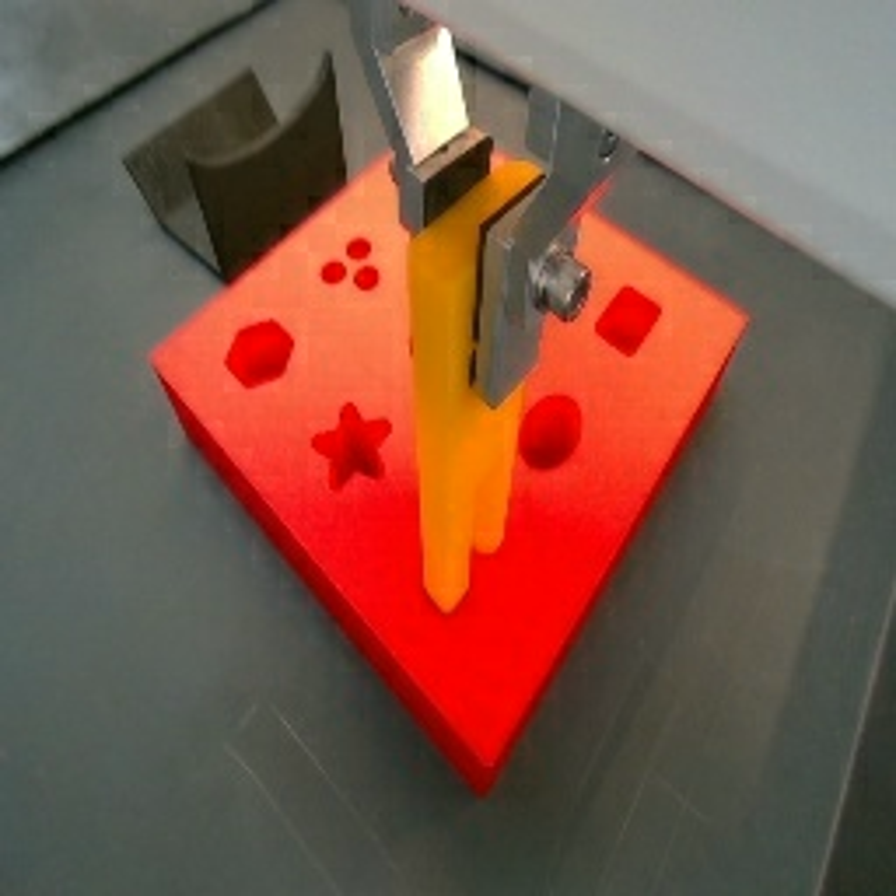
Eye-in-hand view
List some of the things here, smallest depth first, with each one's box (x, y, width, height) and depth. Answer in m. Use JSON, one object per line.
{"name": "red shape sorter block", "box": [154, 161, 592, 633], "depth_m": 0.276}
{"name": "dark gray curved holder", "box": [126, 56, 220, 224], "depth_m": 0.344}

